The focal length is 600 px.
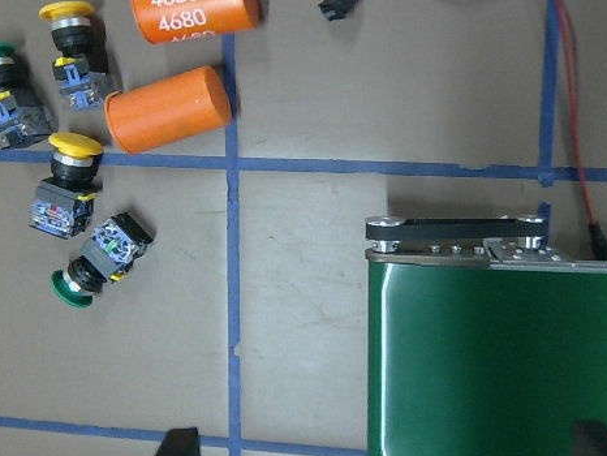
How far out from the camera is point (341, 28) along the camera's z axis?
450mm

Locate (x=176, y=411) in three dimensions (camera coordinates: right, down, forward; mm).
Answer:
(-109, 157, 527)

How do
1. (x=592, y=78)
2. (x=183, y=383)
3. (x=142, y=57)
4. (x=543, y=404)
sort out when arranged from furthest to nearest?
(x=183, y=383)
(x=142, y=57)
(x=592, y=78)
(x=543, y=404)

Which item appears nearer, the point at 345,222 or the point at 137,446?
the point at 345,222

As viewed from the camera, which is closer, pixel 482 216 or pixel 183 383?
pixel 482 216

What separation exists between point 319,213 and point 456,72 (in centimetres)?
14.8

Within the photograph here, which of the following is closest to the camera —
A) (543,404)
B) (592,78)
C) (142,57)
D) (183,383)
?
(543,404)

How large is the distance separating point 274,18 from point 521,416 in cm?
33.7

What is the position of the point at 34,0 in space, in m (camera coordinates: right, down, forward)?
(-0.213, -0.180, 0.487)

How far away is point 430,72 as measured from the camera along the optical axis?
1.457ft

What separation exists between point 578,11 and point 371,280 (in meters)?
0.243

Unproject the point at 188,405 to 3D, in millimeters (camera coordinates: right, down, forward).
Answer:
(-98, 152, 524)

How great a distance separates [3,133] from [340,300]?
290 millimetres

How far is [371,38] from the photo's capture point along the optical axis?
44.7cm

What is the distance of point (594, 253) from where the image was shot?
444 mm

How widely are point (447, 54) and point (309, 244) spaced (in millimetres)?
179

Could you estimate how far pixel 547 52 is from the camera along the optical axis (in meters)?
0.428

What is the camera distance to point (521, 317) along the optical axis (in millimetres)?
391

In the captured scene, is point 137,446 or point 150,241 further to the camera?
point 137,446

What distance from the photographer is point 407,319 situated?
1.324 feet

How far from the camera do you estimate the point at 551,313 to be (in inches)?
15.27

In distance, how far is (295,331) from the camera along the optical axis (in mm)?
496

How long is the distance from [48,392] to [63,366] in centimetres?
2.9
